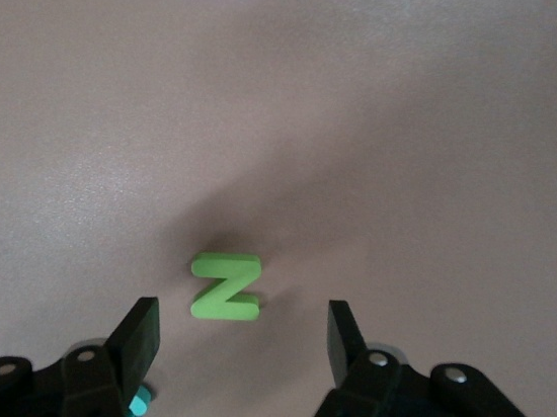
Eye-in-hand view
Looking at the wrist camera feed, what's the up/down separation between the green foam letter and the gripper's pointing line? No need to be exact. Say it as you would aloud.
Up by three millimetres
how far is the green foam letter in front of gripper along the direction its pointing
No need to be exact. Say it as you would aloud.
Twenty millimetres
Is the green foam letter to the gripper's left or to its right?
Left
